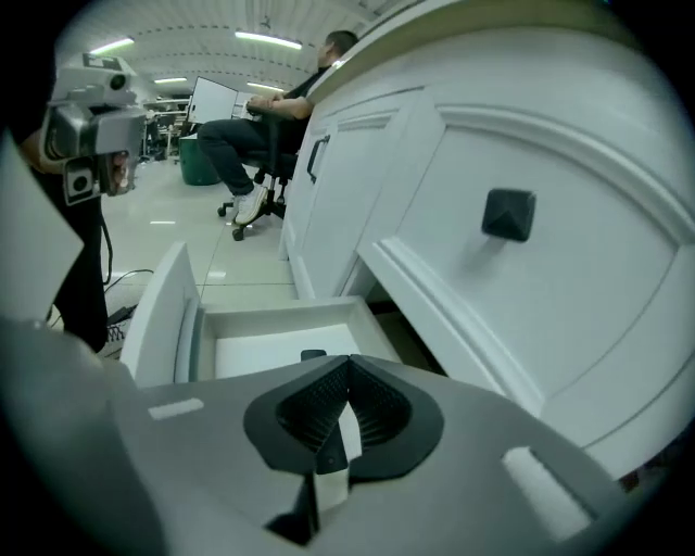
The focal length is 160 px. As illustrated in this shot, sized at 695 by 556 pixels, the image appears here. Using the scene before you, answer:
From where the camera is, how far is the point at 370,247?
195 mm

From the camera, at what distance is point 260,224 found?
1068 millimetres

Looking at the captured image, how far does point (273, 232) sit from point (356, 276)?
3.253 ft

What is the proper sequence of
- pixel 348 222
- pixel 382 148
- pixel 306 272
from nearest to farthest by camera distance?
pixel 382 148 → pixel 348 222 → pixel 306 272

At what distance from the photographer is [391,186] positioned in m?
0.16

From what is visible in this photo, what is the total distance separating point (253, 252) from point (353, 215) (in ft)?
2.63

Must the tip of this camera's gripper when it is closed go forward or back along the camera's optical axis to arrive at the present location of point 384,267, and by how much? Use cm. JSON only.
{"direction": "forward", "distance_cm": 6.7}

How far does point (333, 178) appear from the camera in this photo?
0.974 ft

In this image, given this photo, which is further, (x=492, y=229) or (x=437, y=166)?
(x=437, y=166)

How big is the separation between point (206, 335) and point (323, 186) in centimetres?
35.2

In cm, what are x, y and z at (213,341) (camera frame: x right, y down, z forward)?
(-17.9, 8.9, 17.0)

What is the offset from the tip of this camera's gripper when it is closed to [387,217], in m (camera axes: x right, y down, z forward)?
(0.048, -0.115, 0.064)

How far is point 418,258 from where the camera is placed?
0.14 m

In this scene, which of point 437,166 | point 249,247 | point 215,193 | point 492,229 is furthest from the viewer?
point 215,193

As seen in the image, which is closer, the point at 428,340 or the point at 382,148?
the point at 428,340

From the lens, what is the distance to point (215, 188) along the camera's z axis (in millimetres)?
1377

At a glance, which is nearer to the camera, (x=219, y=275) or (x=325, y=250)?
(x=325, y=250)

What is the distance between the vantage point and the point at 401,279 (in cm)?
15.3

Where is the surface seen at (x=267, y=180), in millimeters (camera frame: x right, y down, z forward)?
(-584, -671, 1005)

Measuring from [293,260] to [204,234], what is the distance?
76.1cm

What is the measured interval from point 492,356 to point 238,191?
1.09m

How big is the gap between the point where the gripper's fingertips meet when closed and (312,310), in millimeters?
130

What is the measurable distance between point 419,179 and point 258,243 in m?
0.99

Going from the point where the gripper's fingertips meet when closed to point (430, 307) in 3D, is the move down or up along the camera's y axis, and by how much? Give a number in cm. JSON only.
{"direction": "up", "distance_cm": 2.6}

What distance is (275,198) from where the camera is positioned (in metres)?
1.05

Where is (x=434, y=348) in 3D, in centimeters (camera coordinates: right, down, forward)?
(6.9, 5.9, 11.7)

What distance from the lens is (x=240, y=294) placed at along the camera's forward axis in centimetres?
60.6
